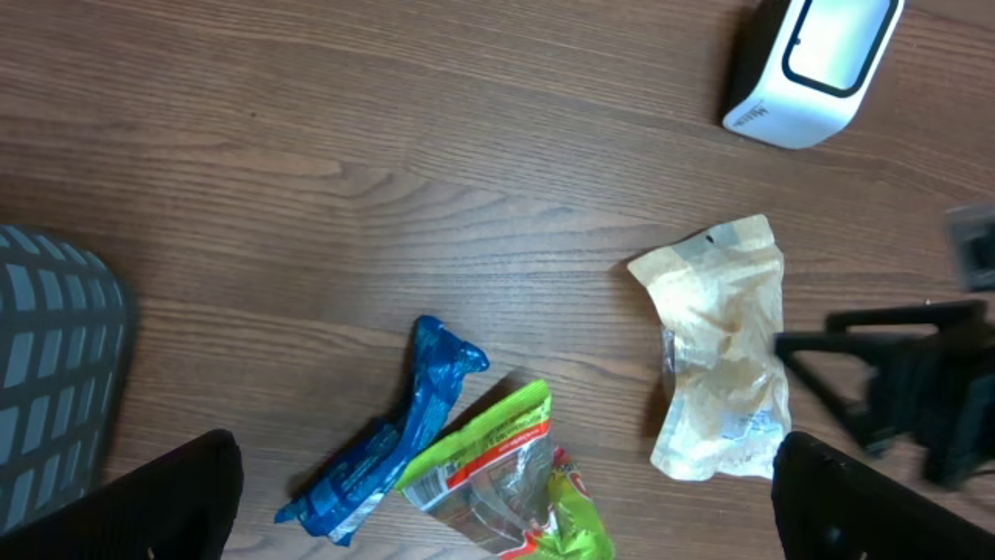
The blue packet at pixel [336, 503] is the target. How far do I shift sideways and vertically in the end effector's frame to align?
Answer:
To center the blue packet at pixel [336, 503] on the tool axis, the gripper moves 0.11 m to the left and 0.21 m down.
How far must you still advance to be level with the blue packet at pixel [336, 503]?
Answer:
0.17 m.
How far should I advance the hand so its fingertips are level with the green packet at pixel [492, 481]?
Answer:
Roughly 0.18 m ahead of the tips.
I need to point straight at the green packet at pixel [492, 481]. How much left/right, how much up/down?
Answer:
I'd say 0.01 m to the left and 0.20 m down.
